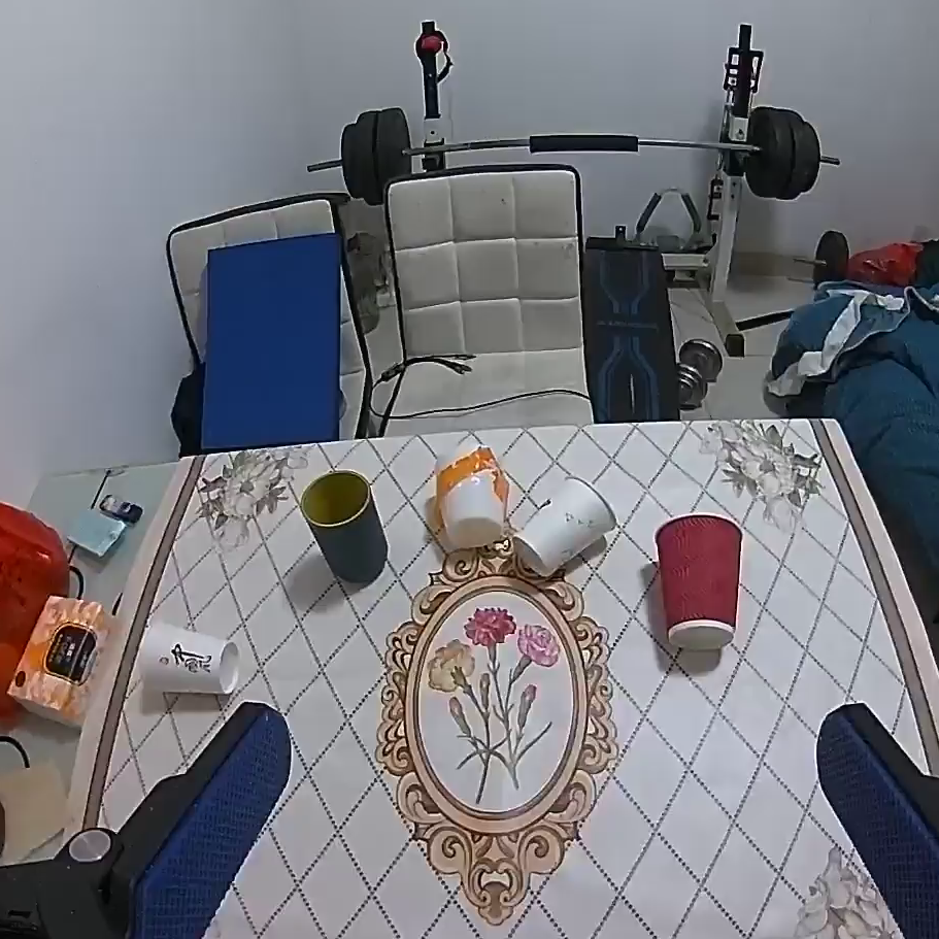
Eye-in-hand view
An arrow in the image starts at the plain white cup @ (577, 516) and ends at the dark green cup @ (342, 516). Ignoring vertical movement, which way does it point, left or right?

left

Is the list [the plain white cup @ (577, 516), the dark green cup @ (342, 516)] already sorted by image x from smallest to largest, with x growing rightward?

no

